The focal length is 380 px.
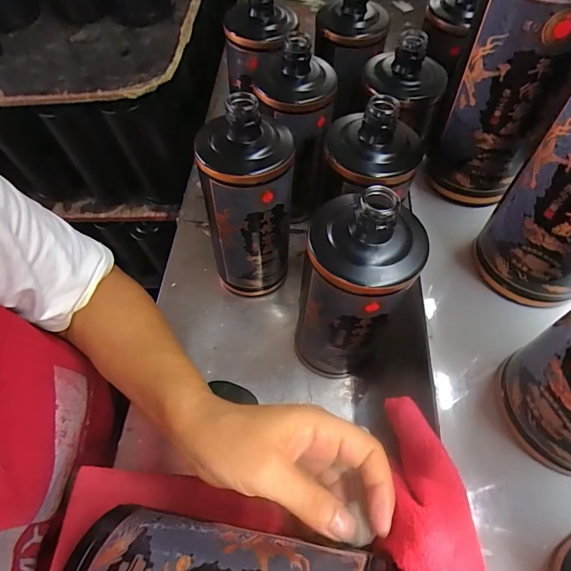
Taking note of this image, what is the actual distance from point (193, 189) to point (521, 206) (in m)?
0.383

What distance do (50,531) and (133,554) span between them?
186mm

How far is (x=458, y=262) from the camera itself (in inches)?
11.94

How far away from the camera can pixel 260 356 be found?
38.3 centimetres

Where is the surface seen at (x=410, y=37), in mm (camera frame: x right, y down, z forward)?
(110, -218, 332)

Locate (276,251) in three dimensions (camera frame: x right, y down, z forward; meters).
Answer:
(-0.009, -0.033, 0.368)

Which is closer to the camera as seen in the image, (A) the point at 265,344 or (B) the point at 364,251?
(B) the point at 364,251

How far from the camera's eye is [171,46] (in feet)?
1.567

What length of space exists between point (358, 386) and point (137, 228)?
47.7 centimetres

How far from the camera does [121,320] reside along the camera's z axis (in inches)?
11.90

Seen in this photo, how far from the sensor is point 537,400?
201mm

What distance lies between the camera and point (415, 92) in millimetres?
339

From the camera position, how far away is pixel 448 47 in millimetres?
421

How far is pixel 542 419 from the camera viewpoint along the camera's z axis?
20.2 cm

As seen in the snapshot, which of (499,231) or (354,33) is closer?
(499,231)

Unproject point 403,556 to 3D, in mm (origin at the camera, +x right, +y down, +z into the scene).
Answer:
(57, 132, 184)

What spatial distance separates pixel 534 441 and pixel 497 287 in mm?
112

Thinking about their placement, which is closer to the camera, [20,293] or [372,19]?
[20,293]

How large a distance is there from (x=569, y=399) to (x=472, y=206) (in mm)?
194

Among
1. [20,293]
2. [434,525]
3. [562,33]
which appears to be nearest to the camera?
[434,525]

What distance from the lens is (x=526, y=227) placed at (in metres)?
0.235

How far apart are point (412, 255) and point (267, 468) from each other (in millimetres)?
152

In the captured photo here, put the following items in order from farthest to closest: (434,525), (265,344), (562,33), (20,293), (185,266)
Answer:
(185,266), (265,344), (20,293), (562,33), (434,525)
